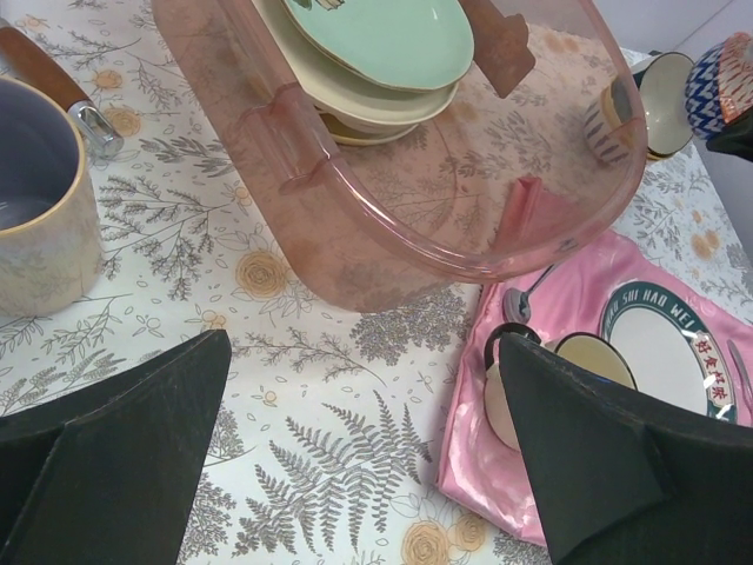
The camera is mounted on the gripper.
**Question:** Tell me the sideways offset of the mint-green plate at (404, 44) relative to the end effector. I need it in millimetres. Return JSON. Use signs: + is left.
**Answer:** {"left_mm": -32}

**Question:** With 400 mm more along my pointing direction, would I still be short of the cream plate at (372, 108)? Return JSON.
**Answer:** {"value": false}

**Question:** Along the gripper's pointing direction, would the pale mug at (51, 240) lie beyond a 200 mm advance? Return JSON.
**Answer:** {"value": false}

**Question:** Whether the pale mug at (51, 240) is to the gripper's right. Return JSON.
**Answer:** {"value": false}

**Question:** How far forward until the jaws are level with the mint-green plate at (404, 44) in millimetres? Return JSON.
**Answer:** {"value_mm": 343}

